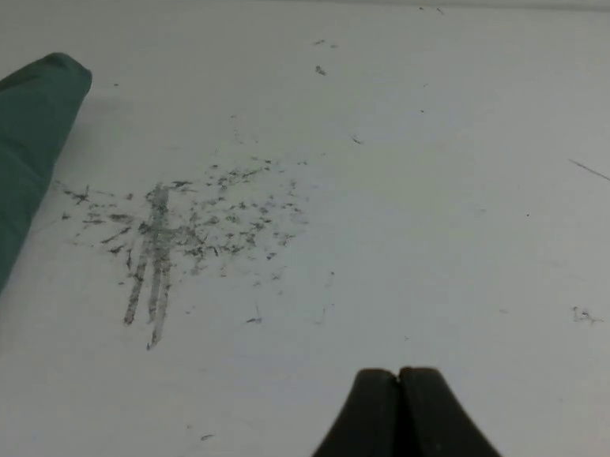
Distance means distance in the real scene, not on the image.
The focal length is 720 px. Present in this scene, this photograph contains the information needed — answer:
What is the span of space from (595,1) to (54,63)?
0.551 metres

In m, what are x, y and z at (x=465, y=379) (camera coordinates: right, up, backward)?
(0.072, -0.068, -0.318)

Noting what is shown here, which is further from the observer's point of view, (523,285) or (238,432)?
(523,285)

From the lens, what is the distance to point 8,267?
1.232 ft

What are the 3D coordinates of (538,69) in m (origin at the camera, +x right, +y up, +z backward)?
(0.203, 0.139, -0.610)

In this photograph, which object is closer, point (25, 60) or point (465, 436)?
point (465, 436)

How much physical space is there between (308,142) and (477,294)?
0.621 ft

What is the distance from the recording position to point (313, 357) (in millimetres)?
332

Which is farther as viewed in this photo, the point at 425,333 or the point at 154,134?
the point at 154,134

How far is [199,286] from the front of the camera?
37.6 cm

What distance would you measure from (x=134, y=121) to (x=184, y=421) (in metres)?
0.292

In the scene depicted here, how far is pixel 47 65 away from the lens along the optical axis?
0.494 meters

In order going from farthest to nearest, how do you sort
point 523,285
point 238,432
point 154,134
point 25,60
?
point 25,60, point 154,134, point 523,285, point 238,432

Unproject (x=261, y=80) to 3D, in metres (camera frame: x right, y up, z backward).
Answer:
(-0.036, 0.122, -0.598)

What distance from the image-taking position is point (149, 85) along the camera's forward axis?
1.941 ft

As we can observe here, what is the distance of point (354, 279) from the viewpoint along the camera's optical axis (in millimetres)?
378

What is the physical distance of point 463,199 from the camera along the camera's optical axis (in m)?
0.442

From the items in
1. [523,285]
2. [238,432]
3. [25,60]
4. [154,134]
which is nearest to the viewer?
[238,432]

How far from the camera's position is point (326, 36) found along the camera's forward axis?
679 mm

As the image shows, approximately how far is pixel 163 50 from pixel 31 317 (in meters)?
0.358

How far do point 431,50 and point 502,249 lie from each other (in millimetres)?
307

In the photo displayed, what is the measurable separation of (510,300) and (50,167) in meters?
0.279

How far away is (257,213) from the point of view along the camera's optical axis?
43.2cm
